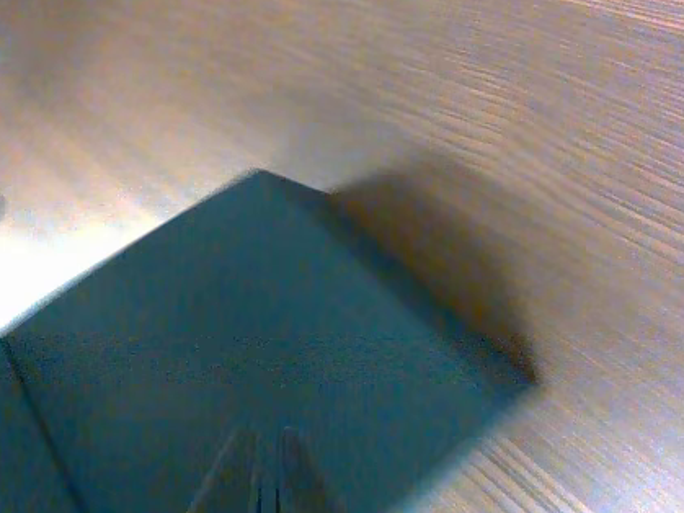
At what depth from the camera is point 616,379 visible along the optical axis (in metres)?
0.307

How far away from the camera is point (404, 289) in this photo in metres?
0.331

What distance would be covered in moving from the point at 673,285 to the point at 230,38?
1.249 feet

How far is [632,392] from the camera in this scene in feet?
0.993

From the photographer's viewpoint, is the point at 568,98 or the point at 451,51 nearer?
the point at 568,98

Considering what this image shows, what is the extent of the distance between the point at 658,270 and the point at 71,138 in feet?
1.899

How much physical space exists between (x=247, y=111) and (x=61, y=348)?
0.263 metres

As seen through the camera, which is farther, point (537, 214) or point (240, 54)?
point (240, 54)

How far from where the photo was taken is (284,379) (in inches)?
10.26

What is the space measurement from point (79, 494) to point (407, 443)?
15.1 centimetres

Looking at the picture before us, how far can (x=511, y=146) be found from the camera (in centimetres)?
34.2

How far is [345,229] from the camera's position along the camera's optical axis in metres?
0.348

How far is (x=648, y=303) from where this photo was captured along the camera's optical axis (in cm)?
30.2

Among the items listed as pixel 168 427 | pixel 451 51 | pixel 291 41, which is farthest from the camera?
pixel 291 41

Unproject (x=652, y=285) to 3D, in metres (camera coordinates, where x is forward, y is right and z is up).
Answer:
(0.302, 0.161, -0.015)

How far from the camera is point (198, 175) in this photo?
475 mm

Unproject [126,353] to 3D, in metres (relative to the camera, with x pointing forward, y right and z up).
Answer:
(0.265, -0.113, -0.051)

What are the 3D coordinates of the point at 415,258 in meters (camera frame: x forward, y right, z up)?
(0.367, 0.048, -0.002)

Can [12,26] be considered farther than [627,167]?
Yes

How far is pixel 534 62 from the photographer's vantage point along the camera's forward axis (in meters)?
0.339

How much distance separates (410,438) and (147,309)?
151 millimetres

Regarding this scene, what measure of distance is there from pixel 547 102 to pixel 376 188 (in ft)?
0.388

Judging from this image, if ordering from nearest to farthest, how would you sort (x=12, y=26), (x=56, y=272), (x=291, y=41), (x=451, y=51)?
(x=451, y=51), (x=291, y=41), (x=56, y=272), (x=12, y=26)
